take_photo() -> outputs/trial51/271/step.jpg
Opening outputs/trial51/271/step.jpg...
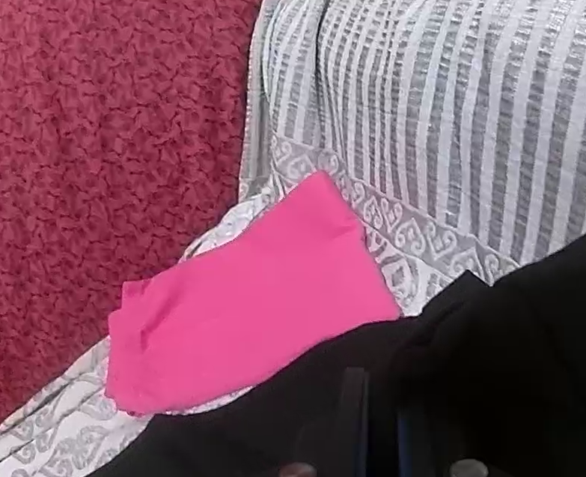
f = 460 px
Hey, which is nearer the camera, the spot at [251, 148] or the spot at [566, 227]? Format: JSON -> {"answer": "spot at [566, 227]"}
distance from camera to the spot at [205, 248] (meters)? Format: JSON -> {"answer_m": 0.536}
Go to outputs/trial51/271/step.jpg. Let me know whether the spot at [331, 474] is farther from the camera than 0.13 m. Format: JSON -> {"answer": false}
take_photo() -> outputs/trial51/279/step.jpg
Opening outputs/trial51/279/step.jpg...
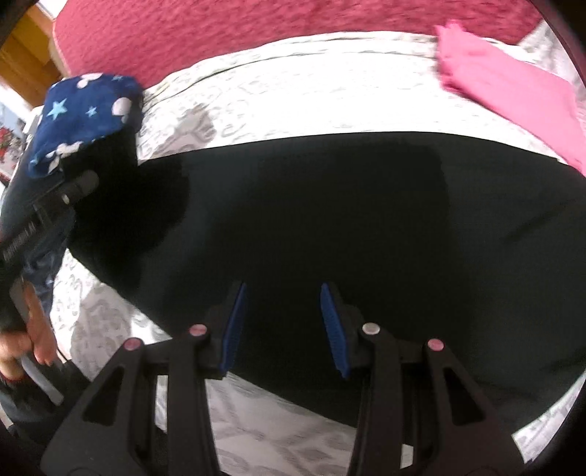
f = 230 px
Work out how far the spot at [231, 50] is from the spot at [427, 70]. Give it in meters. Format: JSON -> {"answer_m": 0.326}
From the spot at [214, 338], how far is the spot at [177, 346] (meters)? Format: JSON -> {"answer_m": 0.015}
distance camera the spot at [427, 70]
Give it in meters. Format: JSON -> {"answer_m": 0.212}
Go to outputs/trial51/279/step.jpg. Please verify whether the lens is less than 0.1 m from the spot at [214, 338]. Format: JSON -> {"answer": true}
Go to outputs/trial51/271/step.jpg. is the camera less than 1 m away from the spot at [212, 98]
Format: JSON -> {"answer": true}
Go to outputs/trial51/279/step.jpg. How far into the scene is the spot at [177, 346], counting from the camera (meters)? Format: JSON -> {"answer_m": 0.067}
